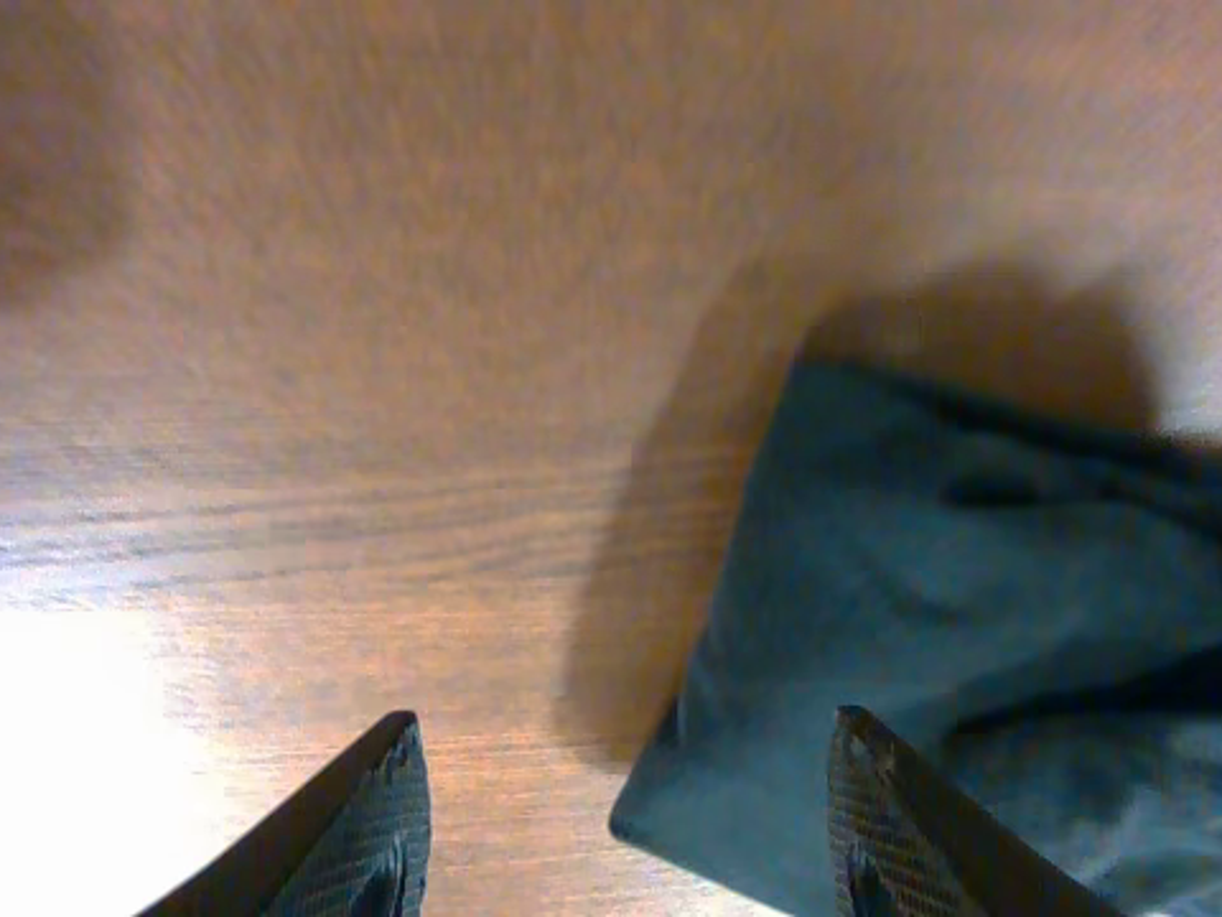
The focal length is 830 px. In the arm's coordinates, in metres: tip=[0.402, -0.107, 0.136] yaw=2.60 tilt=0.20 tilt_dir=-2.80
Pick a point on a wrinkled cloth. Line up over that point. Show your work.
Wrinkled cloth: pixel (1136, 632)
Going straight down, the gripper lands at: (565, 423)
Gap right in the picture ~ 0.141 m
Gap up in the picture ~ -0.042 m
Picture right, in the arm's axes = (cos(yaw), sin(yaw)) = (cos(2.60), sin(2.60)) = (-0.857, 0.516)
Picture up, in the arm's axes = (-sin(yaw), cos(yaw)) = (-0.516, -0.857)
Move = gap right * picture right + gap up * picture up = 0.141 * (-0.857, 0.516) + (-0.042) * (-0.516, -0.857) = (-0.099, 0.109) m
Goal = tip + move = (0.402, -0.107) + (-0.099, 0.109) = (0.303, 0.002) m
Distance to move = sqrt((-0.099)**2 + 0.109**2) = 0.147 m
Lined up before the move (within 0.02 m)? 0.147 >= 0.02, so no
